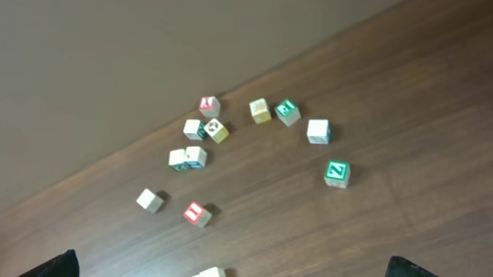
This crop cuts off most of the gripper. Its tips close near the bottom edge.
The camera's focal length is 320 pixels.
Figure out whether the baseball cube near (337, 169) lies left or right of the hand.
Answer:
right
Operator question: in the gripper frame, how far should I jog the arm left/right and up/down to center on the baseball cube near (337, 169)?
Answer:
15.5 cm right, then 14.4 cm down
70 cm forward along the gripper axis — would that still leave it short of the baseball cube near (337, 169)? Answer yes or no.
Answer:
no
